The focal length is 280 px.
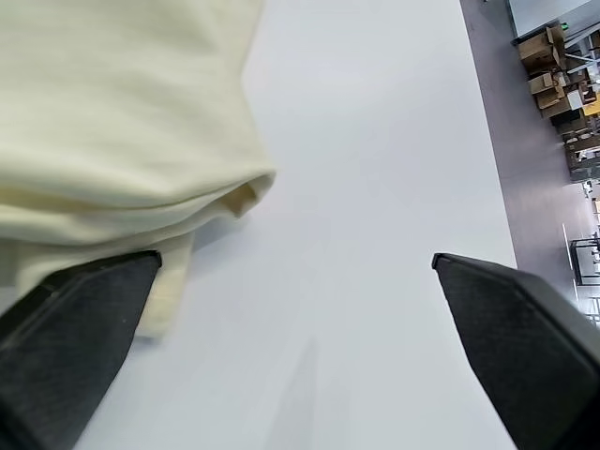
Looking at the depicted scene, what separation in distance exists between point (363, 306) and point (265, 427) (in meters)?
0.082

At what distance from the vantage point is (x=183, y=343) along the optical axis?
100 mm

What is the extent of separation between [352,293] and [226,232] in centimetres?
8.4

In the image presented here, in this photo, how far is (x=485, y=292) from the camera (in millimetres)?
72

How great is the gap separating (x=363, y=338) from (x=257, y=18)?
0.179 m

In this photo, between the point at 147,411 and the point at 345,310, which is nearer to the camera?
the point at 147,411

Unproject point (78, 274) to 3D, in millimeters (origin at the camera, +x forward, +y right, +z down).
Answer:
(63, -49, 7)

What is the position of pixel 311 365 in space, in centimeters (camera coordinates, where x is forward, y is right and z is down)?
(13.6, 0.6, 5.9)

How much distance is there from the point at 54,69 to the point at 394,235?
7.39 inches

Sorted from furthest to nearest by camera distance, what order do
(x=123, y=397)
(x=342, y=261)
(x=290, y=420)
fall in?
(x=342, y=261) > (x=290, y=420) > (x=123, y=397)

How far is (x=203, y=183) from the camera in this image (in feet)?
0.290

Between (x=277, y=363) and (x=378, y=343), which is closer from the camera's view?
(x=277, y=363)

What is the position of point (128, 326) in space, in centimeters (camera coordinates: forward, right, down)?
(7.7, -4.6, 2.3)

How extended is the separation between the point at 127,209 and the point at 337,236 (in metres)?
0.108

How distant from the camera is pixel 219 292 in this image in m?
0.112

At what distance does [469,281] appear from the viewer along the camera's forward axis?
0.260 feet

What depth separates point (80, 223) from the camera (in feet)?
0.249

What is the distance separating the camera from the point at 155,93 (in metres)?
0.092

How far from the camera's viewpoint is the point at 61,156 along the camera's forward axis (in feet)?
0.238

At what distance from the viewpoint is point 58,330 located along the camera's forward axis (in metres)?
0.056

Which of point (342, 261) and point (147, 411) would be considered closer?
point (147, 411)

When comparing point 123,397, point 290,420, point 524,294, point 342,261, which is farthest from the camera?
point 342,261

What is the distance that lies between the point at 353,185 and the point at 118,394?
153 mm
